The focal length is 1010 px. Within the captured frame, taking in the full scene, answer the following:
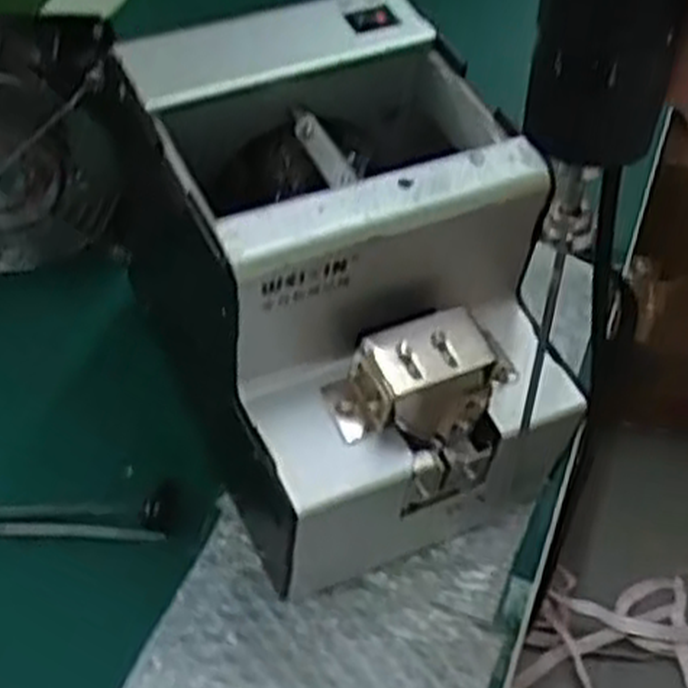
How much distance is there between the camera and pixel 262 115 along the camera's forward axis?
410 millimetres

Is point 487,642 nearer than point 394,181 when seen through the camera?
No

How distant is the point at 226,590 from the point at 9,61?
0.811 ft

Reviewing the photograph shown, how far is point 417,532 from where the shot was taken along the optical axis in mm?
428

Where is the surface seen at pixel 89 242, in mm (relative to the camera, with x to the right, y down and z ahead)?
(-127, -50, 500)

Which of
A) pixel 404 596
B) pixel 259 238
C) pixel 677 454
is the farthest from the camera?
pixel 677 454

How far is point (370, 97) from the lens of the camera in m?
0.422

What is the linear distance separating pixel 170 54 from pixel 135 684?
10.86 inches

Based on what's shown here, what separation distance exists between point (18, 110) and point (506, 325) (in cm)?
23.4

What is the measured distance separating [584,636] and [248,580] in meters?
0.919

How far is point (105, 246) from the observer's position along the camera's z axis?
19.66 inches

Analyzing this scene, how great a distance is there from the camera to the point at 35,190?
47.5 centimetres

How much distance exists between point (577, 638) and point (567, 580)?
8.6 cm

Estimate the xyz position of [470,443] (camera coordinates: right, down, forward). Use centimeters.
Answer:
(4.7, 3.7, 37.9)

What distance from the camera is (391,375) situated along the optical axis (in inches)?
14.18

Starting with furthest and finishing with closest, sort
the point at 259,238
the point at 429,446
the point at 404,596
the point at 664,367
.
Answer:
the point at 664,367
the point at 404,596
the point at 429,446
the point at 259,238

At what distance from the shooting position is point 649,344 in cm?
135.1

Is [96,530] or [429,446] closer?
[429,446]

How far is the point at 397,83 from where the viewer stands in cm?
41.5

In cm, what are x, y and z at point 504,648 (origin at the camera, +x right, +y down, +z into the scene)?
(6.5, 12.4, 41.1)

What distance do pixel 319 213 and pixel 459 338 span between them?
0.238 ft

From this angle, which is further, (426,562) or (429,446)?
(426,562)

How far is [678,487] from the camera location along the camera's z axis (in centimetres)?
149.3
